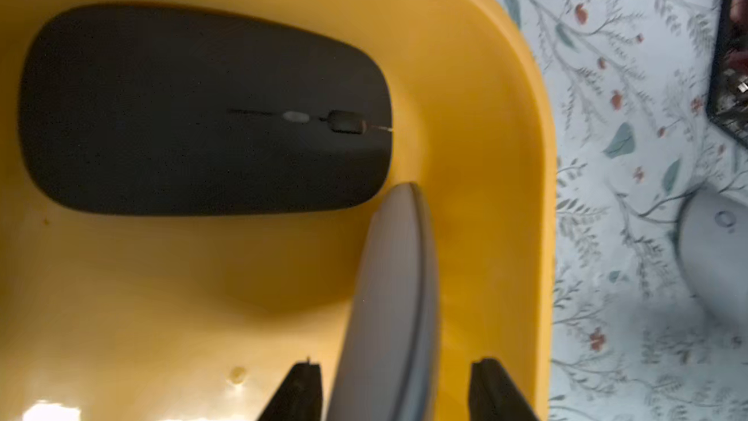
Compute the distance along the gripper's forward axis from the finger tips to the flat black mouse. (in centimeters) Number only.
4.2

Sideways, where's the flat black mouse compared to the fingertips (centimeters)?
left by 5.5

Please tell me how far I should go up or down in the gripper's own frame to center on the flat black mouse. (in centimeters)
up by 5.1

